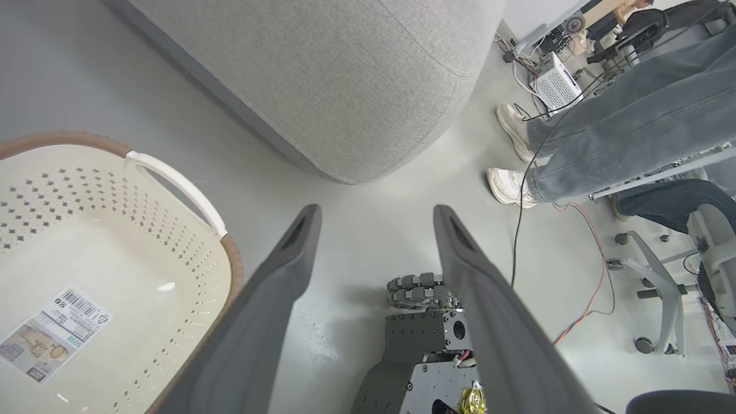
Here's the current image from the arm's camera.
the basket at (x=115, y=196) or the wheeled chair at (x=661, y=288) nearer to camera basket
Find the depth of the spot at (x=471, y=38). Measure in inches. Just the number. 12.7
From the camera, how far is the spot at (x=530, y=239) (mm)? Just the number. 881
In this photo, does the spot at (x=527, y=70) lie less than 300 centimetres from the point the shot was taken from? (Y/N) Y
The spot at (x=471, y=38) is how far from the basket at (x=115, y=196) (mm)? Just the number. 440
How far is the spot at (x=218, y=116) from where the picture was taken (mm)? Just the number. 451
